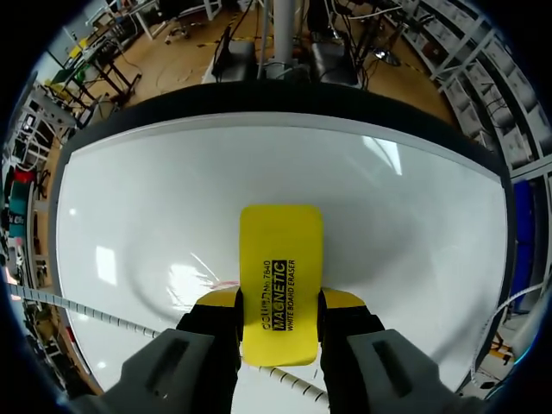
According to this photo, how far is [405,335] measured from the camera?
0.397ft

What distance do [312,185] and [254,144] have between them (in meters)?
0.060

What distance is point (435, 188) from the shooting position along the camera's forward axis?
14.2 centimetres

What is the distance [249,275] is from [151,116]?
8.24 inches

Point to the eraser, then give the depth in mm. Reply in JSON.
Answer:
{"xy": [281, 267], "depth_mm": 91}

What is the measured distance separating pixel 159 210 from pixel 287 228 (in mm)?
119

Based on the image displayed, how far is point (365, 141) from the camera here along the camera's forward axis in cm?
14.6

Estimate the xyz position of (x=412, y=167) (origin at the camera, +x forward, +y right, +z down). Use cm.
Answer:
(14.4, 13.3, -4.3)

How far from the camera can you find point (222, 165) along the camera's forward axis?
14.1cm

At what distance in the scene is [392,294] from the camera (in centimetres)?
12.8

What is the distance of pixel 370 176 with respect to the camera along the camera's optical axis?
0.464 ft

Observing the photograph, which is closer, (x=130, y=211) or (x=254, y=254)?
(x=254, y=254)

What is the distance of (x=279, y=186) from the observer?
139 millimetres

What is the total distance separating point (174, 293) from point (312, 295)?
118 millimetres

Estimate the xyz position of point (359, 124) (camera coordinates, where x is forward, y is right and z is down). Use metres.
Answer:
(0.148, 0.075, -0.083)

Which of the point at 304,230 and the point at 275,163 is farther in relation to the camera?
the point at 275,163

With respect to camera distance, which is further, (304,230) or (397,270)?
(397,270)

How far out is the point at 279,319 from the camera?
85 millimetres
